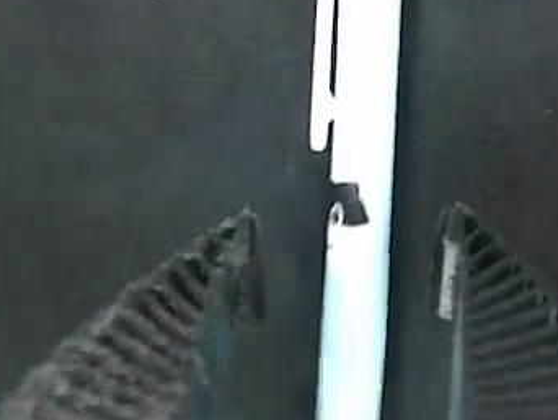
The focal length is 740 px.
How far do you reckon point [501, 164] is from the white pen located at [354, 85]? Round it.
=> They're about 3 centimetres apart.
what is distance of the white pen located at [354, 85] to the camera
Round it.
=> 13 centimetres, roughly.
Give the depth of point [26, 262] relative to the camera. Round it.
=> Roughly 15 centimetres.
Find the distance between point [389, 396] and the camera. Round it.
=> The depth is 15 centimetres.
Camera-to-point [415, 7] range? Round it.
=> 13 centimetres or so.
